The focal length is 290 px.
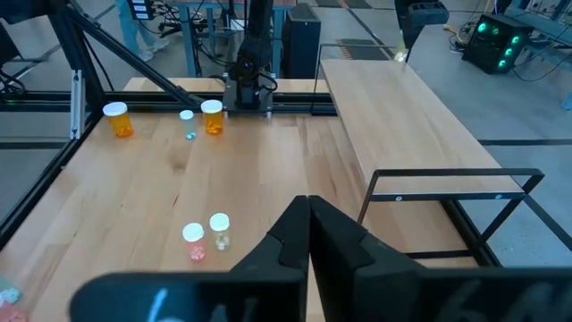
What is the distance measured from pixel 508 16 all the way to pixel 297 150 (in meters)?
3.679

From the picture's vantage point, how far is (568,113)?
8.151ft

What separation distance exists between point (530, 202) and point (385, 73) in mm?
1614

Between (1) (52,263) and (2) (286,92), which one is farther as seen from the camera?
(2) (286,92)

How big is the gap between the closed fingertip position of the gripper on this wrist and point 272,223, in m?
0.384

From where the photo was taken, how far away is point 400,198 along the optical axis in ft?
1.149

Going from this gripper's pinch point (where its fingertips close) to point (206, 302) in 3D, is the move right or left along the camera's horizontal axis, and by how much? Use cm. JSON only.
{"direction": "left", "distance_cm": 2.0}

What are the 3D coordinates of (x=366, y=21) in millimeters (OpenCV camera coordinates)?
(1106, -1875, 3934)

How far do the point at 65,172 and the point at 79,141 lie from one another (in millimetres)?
99

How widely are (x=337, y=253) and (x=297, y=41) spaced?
252.5cm

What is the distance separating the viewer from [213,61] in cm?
250.6

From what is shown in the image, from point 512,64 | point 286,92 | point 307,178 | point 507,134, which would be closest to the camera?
point 307,178

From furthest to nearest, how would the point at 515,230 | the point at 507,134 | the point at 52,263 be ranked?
the point at 507,134 > the point at 515,230 > the point at 52,263

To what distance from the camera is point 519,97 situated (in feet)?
8.809

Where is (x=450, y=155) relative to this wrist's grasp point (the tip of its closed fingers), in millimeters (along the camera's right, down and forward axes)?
(221, -24, 296)

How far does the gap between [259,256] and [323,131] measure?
639mm

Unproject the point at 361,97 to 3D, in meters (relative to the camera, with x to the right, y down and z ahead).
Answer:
(0.137, -0.111, 0.523)

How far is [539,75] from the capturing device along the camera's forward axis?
3.078m

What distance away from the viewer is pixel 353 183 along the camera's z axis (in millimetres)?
562

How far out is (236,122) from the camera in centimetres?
70.0

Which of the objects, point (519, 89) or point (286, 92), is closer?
point (286, 92)

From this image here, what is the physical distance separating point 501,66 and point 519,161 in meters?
1.654

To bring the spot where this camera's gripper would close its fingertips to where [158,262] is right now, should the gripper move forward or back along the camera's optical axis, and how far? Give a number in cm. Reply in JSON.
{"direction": "forward", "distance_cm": 30.8}

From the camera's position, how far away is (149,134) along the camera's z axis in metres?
0.646

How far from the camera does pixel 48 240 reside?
437mm

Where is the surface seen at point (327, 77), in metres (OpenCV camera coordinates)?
(0.084, -0.164, 0.583)

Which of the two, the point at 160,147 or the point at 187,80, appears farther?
the point at 187,80
